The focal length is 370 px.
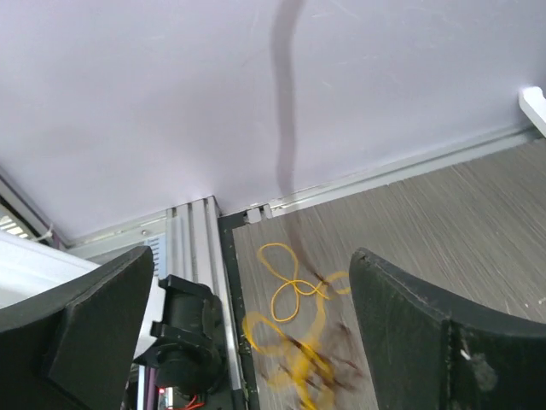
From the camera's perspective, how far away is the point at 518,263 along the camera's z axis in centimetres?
45.6

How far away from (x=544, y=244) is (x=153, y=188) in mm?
568

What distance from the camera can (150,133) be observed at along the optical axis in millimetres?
557

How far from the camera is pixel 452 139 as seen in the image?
0.686m

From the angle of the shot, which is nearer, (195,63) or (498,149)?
(195,63)

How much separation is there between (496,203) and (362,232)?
0.188 m

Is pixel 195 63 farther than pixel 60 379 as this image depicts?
Yes

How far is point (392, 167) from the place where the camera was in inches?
25.83

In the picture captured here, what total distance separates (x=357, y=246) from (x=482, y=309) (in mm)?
445

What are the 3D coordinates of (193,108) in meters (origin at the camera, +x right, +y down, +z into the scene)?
(-0.119, -0.143, 0.545)

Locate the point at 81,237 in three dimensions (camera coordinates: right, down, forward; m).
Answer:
(-0.352, 0.059, 0.658)

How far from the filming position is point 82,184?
1.939 ft

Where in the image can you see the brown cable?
(287, 145)

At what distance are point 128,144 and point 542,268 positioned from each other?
57.8 cm

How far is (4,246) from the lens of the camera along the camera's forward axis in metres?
0.268

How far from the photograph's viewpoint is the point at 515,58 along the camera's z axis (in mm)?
600

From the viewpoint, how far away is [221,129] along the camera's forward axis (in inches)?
22.79
